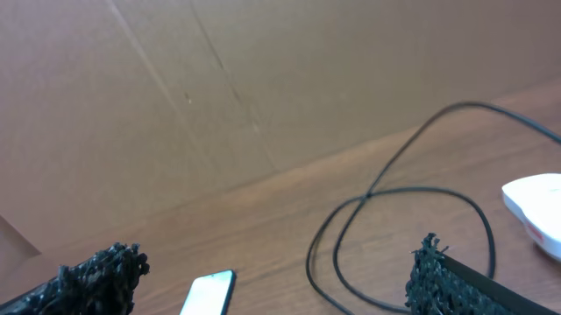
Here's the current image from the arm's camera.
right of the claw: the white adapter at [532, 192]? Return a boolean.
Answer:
True
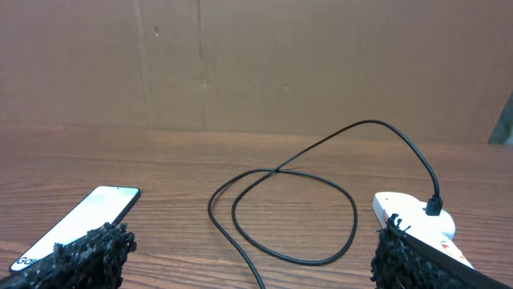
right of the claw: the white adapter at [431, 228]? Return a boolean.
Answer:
True
